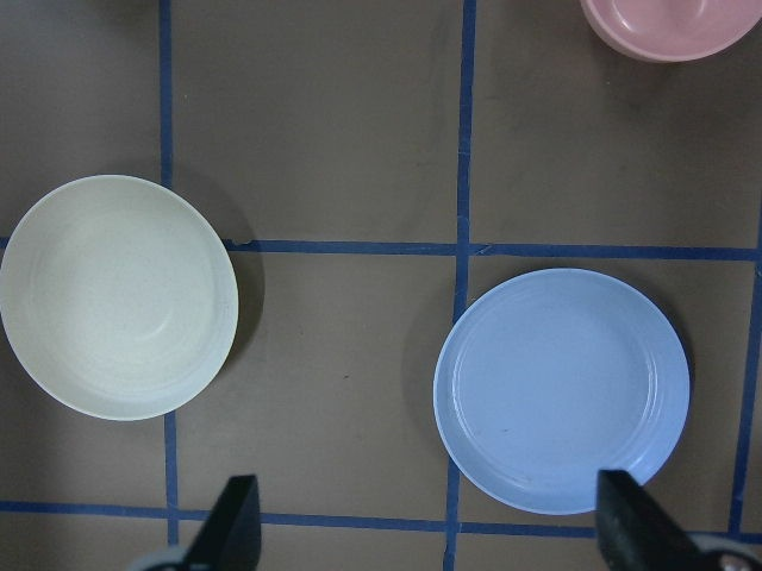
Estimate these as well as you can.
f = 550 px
Which way should the cream-white plate at (117,296) slide to get farther from the centre of the photo, left or right? Answer: left
Is the cream-white plate at (117,296) closest to the left or right edge of the photo? Answer: left
